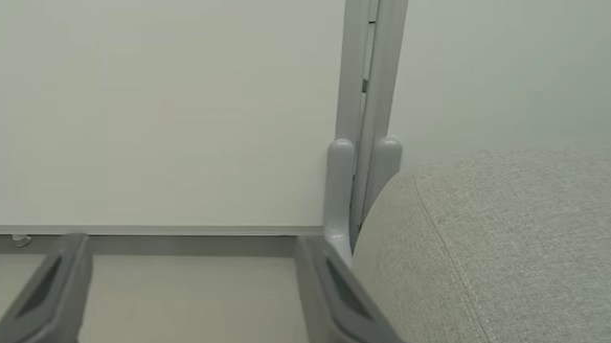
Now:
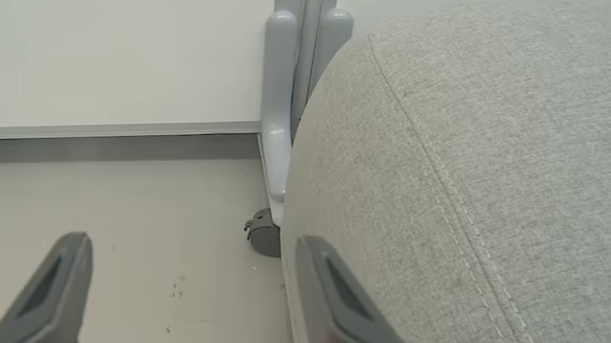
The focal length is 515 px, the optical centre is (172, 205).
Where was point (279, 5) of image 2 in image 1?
[339, 133]
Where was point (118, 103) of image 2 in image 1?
[201, 208]
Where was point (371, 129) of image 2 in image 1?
[415, 245]
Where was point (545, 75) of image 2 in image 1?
[540, 212]
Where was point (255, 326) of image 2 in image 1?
out of view
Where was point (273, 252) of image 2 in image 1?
out of view
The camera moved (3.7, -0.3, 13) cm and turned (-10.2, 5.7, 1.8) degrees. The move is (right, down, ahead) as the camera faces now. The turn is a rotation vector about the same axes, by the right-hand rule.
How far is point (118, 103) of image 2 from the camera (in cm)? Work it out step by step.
Same point in image 1: (201, 208)
Lens distortion: small
Without the rotation = (201, 208) rotated by (10.2, -5.7, -1.8) degrees = (148, 115)
Parallax in x = 148 - 118 = 30 px
Pixels from centre = 148 - 172 = -24 px
Depth = (focal length × move right - pixels from centre × move ahead) / parallax = (515 × 3.7 - (-24) × 13) / 30 = (1905.5 - (-312)) / 30 = 2217.5 / 30 = 73.9 cm
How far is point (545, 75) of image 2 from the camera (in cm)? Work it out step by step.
Same point in image 1: (540, 212)
Lens distortion: too large to triangulate
Depth ≈ 26.6 cm
